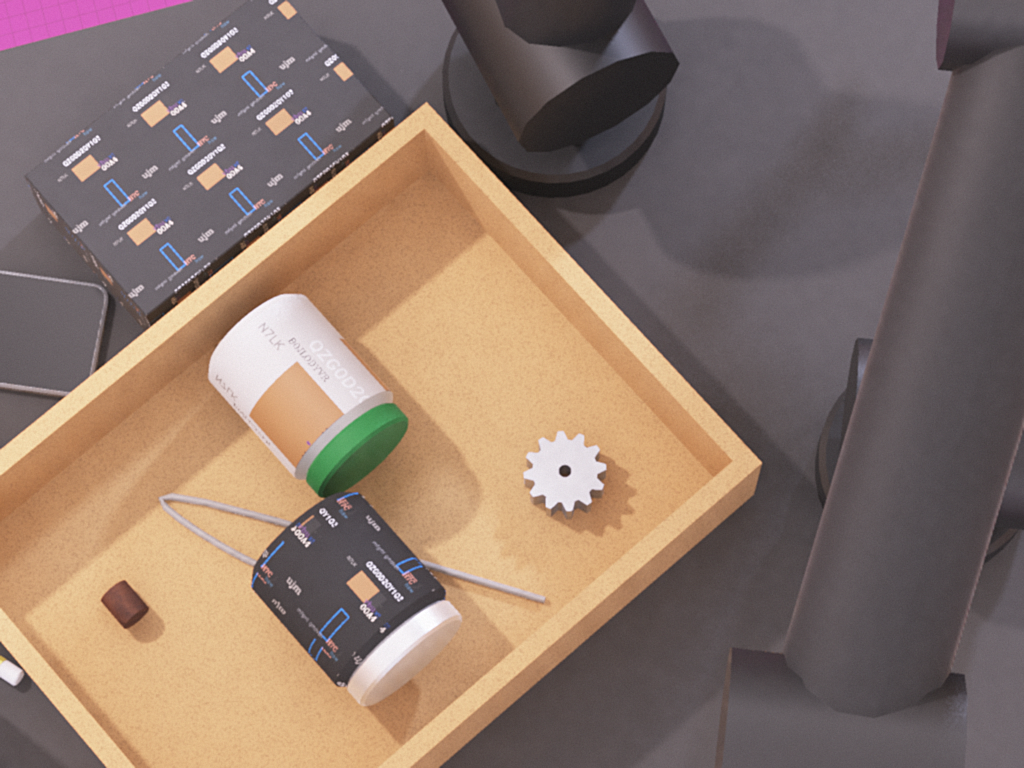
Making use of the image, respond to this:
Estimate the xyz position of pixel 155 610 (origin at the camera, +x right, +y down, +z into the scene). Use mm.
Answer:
(-214, 136, 1839)

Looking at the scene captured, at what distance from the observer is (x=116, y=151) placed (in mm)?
1855

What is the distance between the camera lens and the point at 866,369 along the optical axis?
4.668 ft

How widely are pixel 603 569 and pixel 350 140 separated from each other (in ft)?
0.988

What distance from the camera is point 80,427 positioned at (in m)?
1.825

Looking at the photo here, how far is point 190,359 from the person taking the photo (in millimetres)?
1872

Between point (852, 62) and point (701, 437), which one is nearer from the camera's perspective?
point (701, 437)

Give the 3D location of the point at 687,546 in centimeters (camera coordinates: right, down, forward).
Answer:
(10.5, 9.7, 183.2)

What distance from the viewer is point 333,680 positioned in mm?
1773

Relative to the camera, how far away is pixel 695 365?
188.1 cm

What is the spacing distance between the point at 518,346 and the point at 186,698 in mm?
295

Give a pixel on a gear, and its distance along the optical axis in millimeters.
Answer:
(559, 464), 1839 millimeters

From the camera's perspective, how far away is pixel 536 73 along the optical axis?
5.787 feet

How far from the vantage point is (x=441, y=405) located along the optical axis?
1.873 meters

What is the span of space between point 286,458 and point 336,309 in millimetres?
122

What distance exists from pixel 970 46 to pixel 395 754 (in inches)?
22.85
